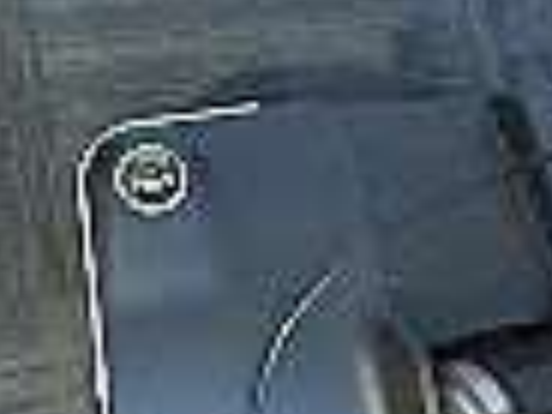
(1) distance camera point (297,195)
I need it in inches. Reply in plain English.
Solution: Looking through the camera, point (297,195) is about 17.8 inches away.
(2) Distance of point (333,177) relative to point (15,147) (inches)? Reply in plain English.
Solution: The actual distance between point (15,147) and point (333,177) is close to 16.9 inches.
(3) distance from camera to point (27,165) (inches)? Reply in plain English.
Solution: Along the camera's viewing axis, point (27,165) is 26.9 inches out.
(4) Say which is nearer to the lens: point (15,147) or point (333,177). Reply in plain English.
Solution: Between point (15,147) and point (333,177), the one closer to the camera is point (333,177).
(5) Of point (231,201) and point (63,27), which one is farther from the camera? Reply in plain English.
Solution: Of the two, point (63,27) and point (231,201), the farther is point (63,27).
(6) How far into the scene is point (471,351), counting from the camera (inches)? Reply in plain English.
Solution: The range from the camera to point (471,351) is 17.7 inches.
